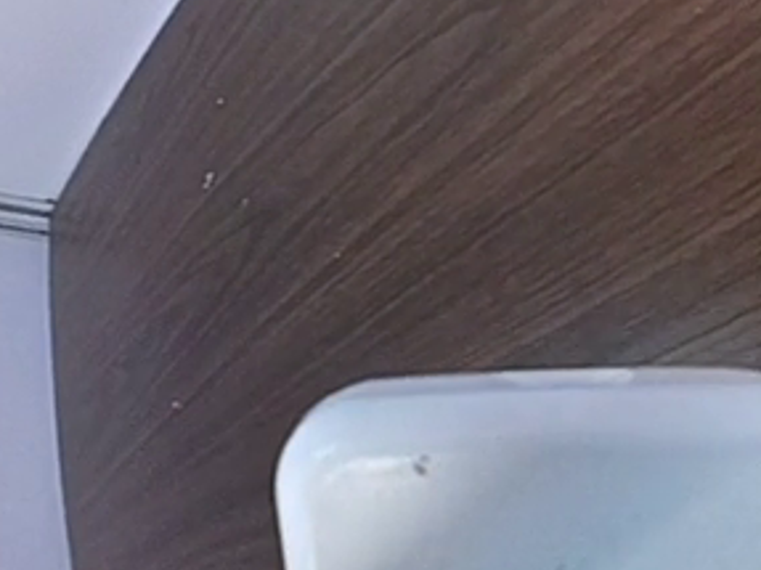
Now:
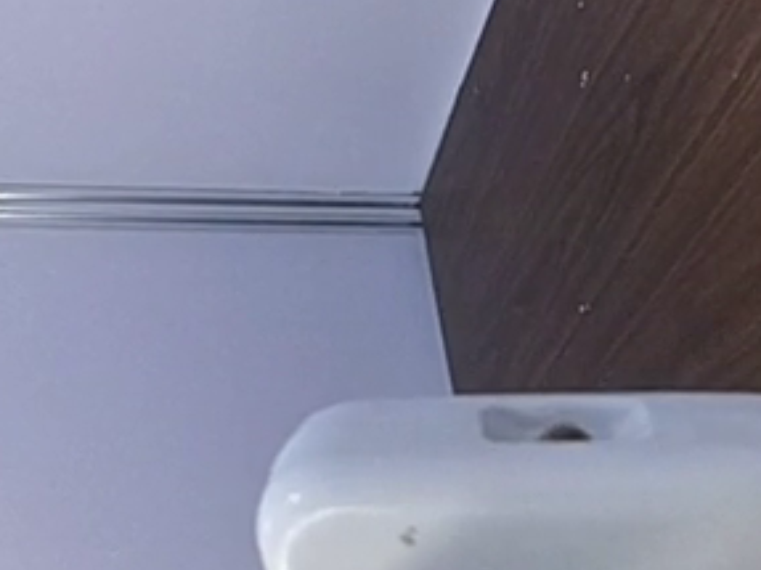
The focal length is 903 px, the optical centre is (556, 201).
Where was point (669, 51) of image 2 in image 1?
[285, 196]
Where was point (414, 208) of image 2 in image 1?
[45, 216]
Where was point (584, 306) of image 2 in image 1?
[177, 402]
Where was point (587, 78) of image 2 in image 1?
[211, 181]
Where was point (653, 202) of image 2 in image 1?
[247, 337]
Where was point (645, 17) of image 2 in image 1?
[272, 149]
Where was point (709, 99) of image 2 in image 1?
[310, 265]
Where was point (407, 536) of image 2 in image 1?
moved
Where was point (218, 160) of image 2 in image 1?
out of view
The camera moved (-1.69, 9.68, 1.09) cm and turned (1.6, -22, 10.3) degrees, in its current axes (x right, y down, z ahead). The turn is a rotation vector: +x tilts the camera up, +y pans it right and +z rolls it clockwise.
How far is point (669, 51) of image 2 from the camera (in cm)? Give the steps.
In image 1: (285, 196)
Lens distortion: too large to triangulate
Estimated depth ≈ 45.9 cm
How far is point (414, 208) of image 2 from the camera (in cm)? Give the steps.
In image 1: (45, 216)
Lens distortion: too large to triangulate
Estimated depth ≈ 95.3 cm
